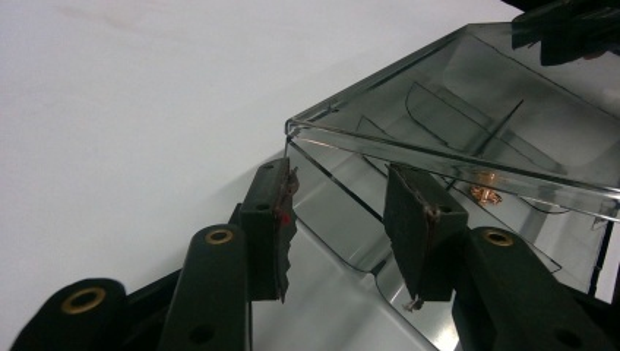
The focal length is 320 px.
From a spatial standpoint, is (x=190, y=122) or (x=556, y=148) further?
(x=556, y=148)

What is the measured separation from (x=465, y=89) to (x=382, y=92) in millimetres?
107

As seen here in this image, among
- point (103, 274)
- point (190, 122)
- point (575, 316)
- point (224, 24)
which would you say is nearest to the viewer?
point (575, 316)

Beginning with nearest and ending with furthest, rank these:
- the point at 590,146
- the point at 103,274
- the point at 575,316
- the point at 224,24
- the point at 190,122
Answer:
the point at 575,316 < the point at 103,274 < the point at 190,122 < the point at 590,146 < the point at 224,24

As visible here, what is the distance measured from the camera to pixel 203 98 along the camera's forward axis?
0.660ft

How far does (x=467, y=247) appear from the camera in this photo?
0.070 meters

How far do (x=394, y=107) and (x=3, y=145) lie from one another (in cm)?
21.7

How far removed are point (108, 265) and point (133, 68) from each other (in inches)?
5.35

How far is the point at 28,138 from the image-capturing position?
16.1cm

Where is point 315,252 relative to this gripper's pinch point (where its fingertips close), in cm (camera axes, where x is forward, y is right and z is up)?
(3.7, -0.7, -2.9)

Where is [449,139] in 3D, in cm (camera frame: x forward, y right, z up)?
(21.7, 9.6, 2.5)

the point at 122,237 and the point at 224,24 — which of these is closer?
the point at 122,237

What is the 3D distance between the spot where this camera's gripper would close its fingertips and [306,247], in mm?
48

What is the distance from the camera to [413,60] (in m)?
0.186

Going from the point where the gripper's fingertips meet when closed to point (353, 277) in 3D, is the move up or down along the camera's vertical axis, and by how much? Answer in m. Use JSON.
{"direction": "down", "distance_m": 0.039}

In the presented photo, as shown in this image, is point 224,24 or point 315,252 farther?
point 224,24

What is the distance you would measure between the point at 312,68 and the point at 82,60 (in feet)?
0.504

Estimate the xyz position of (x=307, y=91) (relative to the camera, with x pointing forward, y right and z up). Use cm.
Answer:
(22.4, -0.2, 6.0)

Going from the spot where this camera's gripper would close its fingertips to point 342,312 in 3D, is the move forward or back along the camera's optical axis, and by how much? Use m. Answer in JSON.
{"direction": "forward", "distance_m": 0.023}

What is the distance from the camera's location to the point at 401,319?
0.139 meters

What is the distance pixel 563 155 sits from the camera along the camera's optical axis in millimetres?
222

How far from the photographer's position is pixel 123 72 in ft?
0.665

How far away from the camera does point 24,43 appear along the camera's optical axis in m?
0.203

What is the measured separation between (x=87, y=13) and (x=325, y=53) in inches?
7.12

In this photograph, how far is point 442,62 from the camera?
0.741 ft

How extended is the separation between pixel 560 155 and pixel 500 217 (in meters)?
0.086

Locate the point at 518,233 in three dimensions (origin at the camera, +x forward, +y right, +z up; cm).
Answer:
(18.0, 11.9, -3.3)
